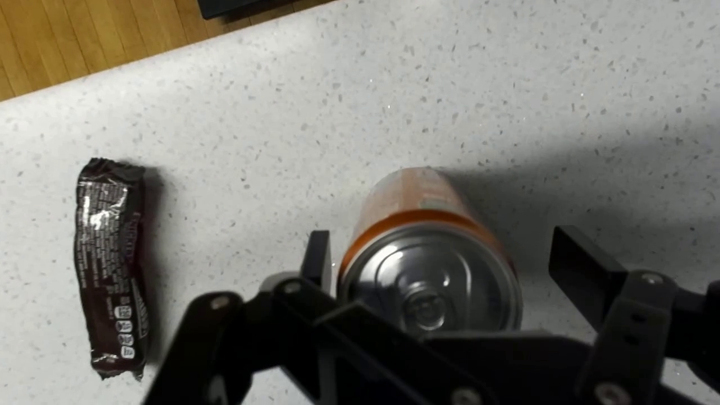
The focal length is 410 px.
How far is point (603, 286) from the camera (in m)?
0.128
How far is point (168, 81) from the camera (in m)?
0.217
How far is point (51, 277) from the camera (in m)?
0.246
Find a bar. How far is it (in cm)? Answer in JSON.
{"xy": [113, 270], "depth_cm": 21.1}
